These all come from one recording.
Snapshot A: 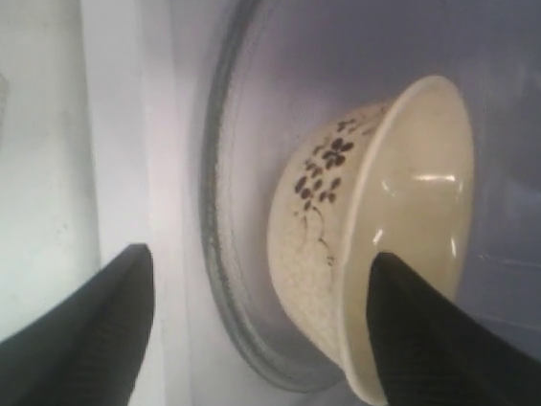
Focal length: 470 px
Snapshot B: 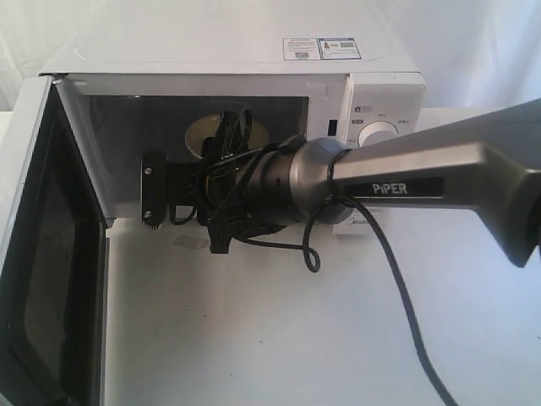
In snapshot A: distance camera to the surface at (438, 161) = 21.7 cm.
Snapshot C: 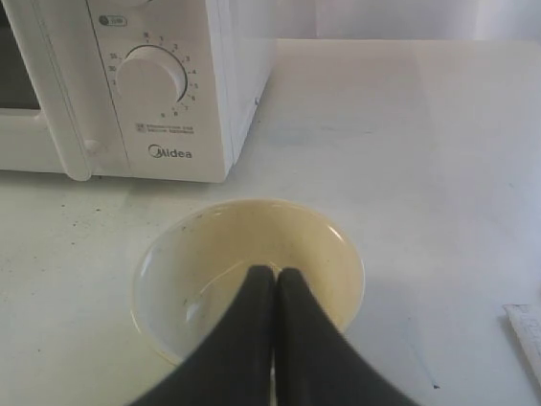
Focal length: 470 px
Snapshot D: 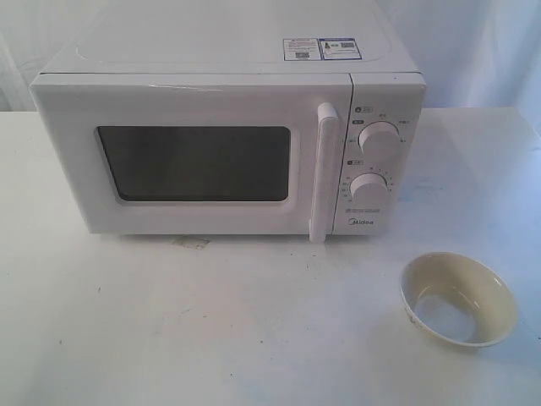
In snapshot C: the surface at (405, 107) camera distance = 51.3 cm.
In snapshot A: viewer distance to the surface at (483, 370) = 7.6 cm.
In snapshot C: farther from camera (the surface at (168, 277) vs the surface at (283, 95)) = The surface at (283, 95).
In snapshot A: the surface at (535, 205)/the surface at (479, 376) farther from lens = The surface at (535, 205).
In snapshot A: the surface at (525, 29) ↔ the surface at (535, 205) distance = 13.1 cm.
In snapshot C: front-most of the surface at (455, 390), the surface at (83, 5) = The surface at (455, 390).
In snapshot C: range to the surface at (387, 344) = 28.6 cm.
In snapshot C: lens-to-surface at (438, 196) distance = 38.9 cm.
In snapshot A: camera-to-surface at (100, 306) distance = 9.1 cm.
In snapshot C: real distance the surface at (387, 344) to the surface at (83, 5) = 28.4 cm.
